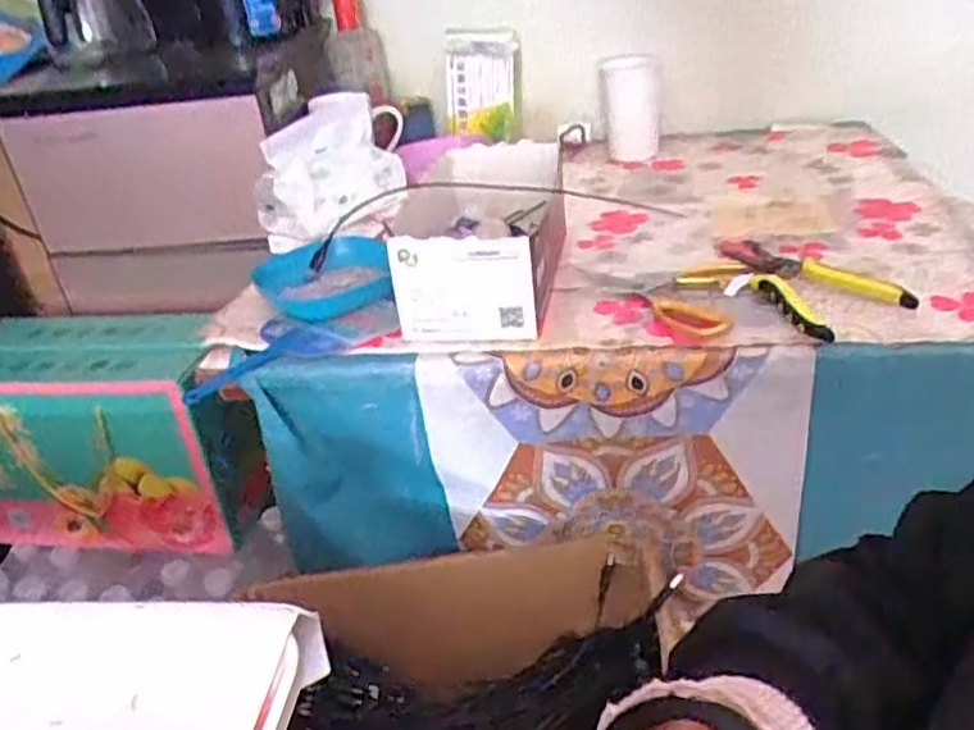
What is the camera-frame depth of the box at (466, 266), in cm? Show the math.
Opposite edges: (476, 145), (476, 343)
Real span across the view ≈ 18.9 cm
Span in the image = 343 − 145 = 198 px
Focal length ≈ 830 px
Depth = focal length × real span ÷ span in the image = 830 × 18.9 ÷ 198 = 79.2 cm
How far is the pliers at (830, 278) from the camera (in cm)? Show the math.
Opposite edges: (715, 244), (918, 305)
Real span across the view ≈ 18.4 cm
Span in the image = √((918 − 715)² + (305 − 244)²) = 212 px
Depth = focal length × real span ÷ span in the image = 830 × 18.4 ÷ 212 = 72.0 cm
